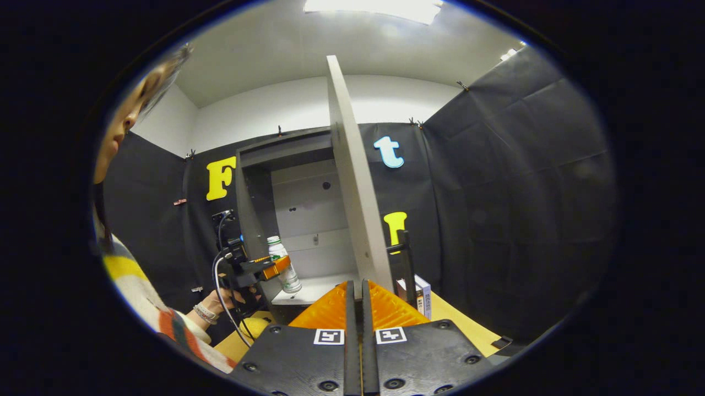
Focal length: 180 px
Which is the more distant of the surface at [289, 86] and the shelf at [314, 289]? The surface at [289, 86] is deeper.
